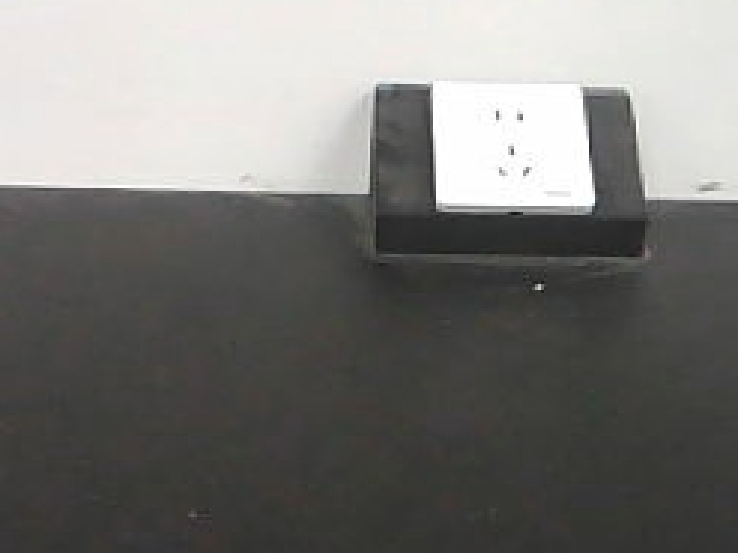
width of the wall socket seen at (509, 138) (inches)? 3 inches
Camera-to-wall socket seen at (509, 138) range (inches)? 32 inches
